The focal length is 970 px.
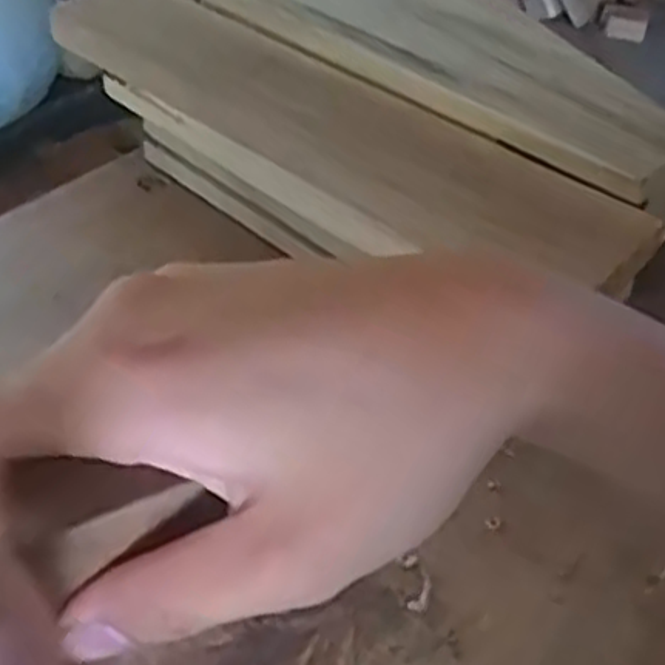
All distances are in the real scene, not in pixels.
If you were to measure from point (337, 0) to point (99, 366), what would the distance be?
438 millimetres

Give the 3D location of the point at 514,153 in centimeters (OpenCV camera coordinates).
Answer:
(9.0, -8.9, 47.5)

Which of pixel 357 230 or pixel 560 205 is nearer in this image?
pixel 560 205

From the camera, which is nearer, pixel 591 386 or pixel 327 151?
pixel 591 386

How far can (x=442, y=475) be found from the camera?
8.17 inches

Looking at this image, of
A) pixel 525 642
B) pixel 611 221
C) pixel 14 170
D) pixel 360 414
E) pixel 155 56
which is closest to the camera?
pixel 360 414

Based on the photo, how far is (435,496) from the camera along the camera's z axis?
0.687 ft

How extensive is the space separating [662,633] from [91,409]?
279mm

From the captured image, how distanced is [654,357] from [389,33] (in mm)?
351

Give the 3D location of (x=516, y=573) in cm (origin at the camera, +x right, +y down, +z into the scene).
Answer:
(7.6, 10.0, 40.5)

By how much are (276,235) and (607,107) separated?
19.8 cm

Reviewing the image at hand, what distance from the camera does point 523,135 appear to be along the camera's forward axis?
471 millimetres

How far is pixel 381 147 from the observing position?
47.3cm

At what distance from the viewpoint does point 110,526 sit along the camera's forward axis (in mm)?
217

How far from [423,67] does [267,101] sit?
0.09 meters

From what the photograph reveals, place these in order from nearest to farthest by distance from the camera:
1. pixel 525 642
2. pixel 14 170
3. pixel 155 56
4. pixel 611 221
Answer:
1. pixel 525 642
2. pixel 611 221
3. pixel 155 56
4. pixel 14 170

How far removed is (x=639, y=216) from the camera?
0.43m

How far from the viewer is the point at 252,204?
0.57 m

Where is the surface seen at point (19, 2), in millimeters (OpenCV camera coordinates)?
(-226, -239, 704)

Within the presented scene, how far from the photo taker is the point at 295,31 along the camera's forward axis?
567 mm

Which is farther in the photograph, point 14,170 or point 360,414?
point 14,170

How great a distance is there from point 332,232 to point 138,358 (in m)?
0.33

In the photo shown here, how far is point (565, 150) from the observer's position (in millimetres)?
459
